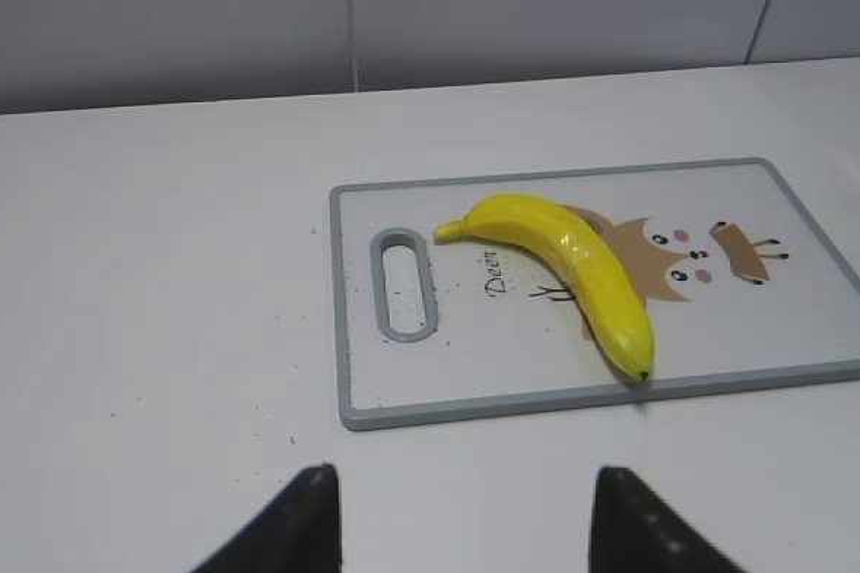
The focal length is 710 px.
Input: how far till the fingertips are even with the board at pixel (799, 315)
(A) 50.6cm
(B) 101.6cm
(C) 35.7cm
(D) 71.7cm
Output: C
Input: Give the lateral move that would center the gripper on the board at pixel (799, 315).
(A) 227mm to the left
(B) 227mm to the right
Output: B
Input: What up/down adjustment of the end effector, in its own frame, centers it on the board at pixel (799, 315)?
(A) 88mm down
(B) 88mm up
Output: A
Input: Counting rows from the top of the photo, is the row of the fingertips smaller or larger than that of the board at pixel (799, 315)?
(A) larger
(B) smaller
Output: A
